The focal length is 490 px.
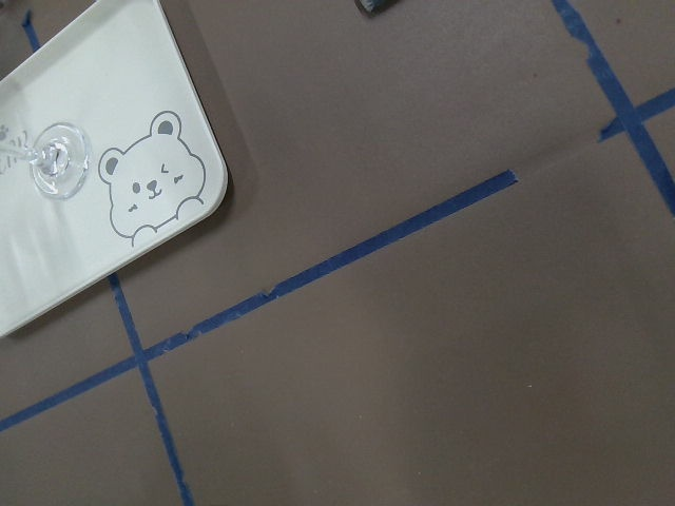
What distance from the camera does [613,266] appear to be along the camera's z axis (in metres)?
0.293

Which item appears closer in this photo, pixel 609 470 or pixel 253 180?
pixel 609 470

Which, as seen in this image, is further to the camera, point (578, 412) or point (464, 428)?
point (464, 428)

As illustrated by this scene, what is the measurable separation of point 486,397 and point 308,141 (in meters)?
0.218

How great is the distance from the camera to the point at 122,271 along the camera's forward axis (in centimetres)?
41.8

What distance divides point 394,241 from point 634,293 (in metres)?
0.148

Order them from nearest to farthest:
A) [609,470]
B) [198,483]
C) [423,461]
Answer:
[609,470] < [423,461] < [198,483]

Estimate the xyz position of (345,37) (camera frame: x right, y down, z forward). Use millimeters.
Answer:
(5, -157, 357)

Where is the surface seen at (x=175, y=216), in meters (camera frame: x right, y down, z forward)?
(-0.133, -0.028, 0.398)

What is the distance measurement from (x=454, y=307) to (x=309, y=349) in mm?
109

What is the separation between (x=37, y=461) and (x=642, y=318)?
1.653 ft

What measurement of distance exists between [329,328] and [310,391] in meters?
0.049

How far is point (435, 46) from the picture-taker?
0.335 metres

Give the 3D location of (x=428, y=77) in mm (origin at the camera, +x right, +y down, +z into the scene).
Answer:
(62, -120, 335)

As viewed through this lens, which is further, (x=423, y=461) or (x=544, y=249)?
(x=423, y=461)

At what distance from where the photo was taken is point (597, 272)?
11.63 inches

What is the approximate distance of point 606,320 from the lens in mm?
293

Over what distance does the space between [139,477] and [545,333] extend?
1.112 ft

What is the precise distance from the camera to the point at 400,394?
1.094ft

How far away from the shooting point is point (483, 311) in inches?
12.48

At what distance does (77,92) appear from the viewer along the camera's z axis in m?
0.441

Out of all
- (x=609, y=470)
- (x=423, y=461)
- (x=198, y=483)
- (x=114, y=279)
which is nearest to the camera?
(x=609, y=470)

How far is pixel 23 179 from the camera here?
18.11 inches
